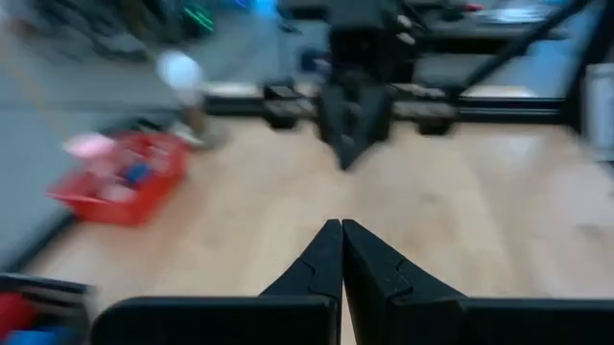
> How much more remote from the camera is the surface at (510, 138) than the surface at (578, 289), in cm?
21 cm
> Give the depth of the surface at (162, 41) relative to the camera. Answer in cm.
363 cm
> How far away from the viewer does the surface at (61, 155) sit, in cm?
211 cm
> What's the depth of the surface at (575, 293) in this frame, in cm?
29 cm
